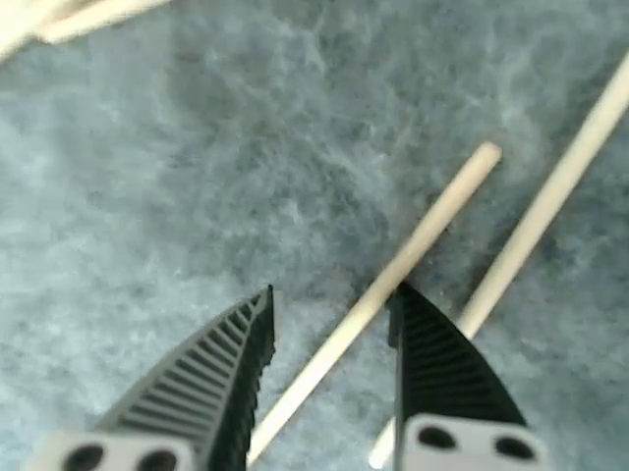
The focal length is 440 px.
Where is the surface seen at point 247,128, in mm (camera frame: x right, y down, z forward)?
(-19, -31, 126)

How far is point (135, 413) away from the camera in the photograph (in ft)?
0.269

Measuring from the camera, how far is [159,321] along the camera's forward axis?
0.152m

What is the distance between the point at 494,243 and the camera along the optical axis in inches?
4.85

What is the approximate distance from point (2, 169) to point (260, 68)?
0.093 meters

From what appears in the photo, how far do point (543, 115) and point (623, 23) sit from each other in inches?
1.00

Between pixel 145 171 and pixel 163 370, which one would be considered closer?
pixel 163 370

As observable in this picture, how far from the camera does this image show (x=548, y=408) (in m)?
0.134

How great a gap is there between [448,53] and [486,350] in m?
0.084

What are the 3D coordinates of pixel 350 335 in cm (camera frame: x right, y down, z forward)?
(1.1, 3.0, 13.6)

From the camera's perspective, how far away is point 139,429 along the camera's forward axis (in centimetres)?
7.9

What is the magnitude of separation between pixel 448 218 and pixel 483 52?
42 mm

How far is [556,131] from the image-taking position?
112 millimetres

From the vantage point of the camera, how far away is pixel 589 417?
5.16 inches

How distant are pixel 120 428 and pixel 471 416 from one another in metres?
0.063

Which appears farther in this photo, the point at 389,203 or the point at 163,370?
the point at 389,203

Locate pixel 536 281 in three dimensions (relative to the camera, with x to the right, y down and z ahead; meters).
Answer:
(0.061, 0.012, 0.123)

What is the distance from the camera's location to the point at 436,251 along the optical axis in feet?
0.415

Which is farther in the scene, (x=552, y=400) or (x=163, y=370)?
(x=552, y=400)

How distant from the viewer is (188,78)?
124 millimetres

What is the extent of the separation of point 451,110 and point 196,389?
0.090 m
